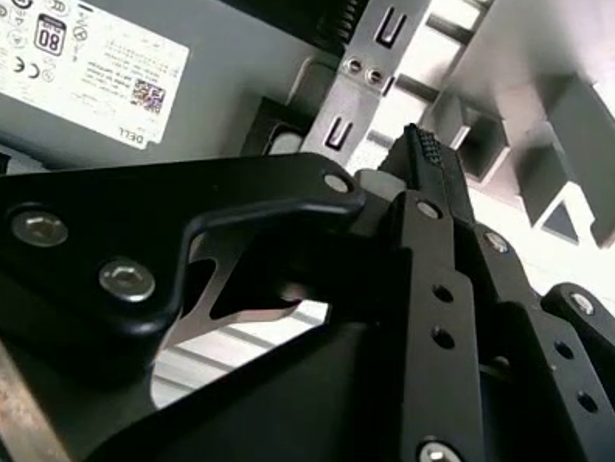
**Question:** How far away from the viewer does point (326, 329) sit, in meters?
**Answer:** 0.091 m

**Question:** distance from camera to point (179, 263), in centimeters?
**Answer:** 8.5 cm

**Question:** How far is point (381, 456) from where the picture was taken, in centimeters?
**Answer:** 6.6 cm

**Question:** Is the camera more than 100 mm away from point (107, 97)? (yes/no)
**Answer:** yes

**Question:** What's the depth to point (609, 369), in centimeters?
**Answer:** 10.4 cm

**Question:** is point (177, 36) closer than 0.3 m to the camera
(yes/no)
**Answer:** yes

